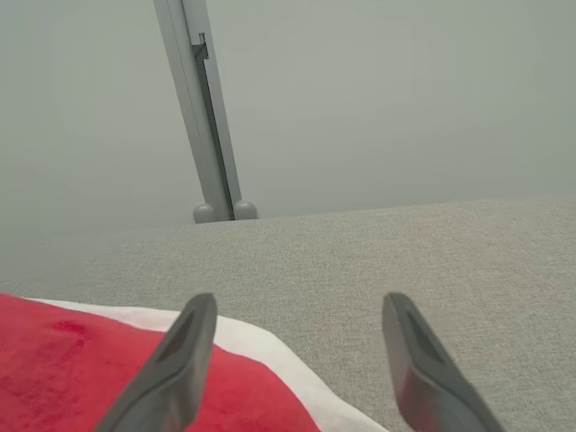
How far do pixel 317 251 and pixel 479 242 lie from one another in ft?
0.42

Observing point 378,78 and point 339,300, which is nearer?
point 339,300

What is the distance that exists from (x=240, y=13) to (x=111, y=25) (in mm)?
185

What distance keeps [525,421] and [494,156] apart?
23.40 inches

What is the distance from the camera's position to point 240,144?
0.69m

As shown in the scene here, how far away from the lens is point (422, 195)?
2.383 feet

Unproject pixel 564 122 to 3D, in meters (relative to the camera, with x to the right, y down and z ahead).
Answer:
(0.436, -0.147, 0.662)

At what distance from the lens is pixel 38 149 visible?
0.70m

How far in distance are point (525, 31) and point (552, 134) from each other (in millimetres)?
171

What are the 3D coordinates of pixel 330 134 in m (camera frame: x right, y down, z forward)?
(0.068, -0.130, 0.683)

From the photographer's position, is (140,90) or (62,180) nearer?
(140,90)

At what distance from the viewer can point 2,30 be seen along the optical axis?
62.0 centimetres

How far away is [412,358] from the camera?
0.08 m

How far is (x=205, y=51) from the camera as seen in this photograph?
0.64 meters

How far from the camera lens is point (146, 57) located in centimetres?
63.8

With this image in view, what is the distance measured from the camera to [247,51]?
630 millimetres

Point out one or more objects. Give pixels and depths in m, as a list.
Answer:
- garment (8, 401): 0.136 m

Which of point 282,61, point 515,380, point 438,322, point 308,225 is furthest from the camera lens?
point 282,61
